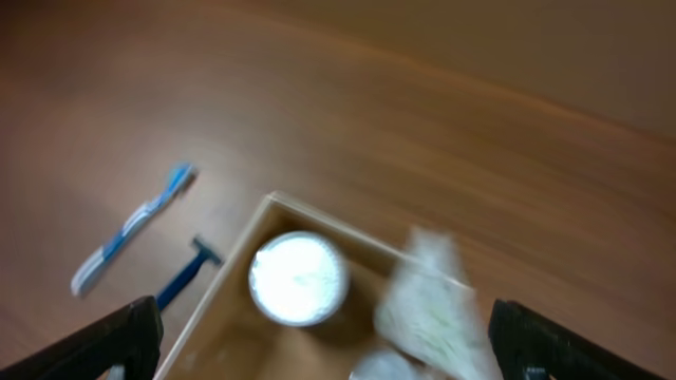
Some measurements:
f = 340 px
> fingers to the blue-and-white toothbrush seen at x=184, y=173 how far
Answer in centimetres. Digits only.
39.4
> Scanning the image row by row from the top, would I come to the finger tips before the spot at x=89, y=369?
yes
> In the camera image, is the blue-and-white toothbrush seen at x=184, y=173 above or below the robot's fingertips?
above
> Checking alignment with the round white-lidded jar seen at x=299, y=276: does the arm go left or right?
left
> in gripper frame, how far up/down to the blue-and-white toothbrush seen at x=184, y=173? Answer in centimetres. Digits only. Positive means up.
-9.2
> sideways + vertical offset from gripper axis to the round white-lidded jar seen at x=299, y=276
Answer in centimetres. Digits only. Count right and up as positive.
[-3.2, -12.2]
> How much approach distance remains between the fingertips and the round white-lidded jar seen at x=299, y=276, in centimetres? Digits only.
16.8
